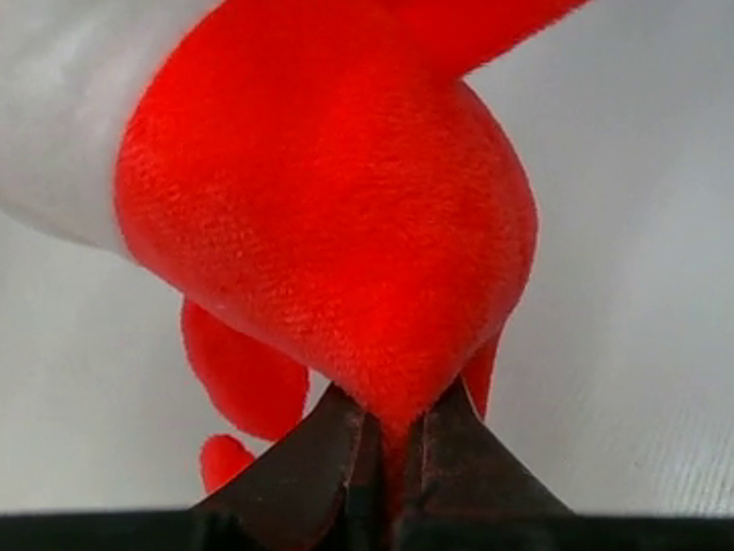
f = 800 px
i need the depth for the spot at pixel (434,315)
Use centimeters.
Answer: 10.8 centimeters, roughly.
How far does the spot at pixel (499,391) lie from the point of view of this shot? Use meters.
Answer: The spot at pixel (499,391) sits about 0.326 meters away.
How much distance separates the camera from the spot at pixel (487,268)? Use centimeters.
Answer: Looks like 11.1 centimeters.
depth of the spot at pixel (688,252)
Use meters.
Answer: That's 0.347 meters.
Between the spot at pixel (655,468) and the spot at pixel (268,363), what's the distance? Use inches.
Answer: Approximately 8.5 inches.
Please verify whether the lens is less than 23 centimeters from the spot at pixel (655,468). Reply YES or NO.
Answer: NO
